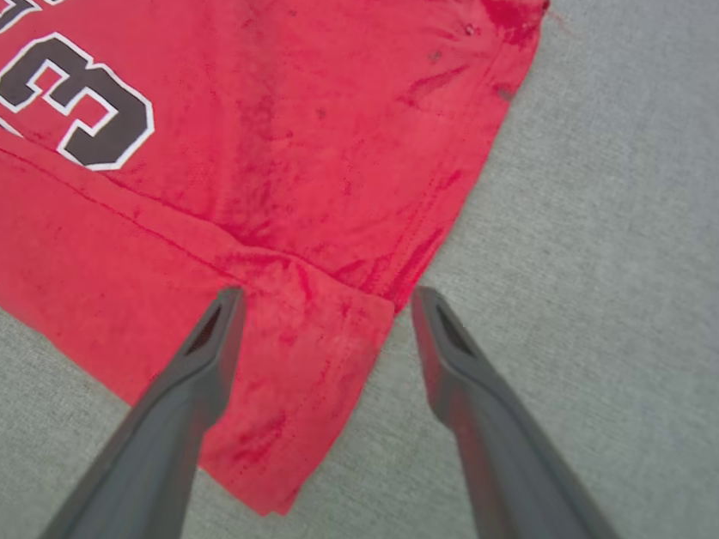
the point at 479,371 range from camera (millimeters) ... 82
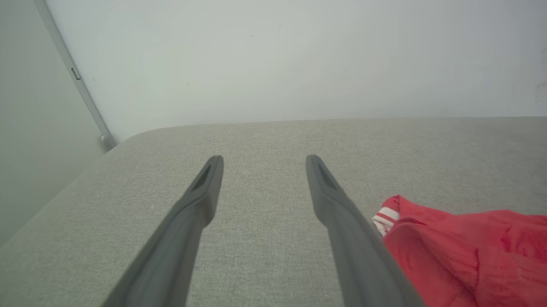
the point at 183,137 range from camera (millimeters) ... 436
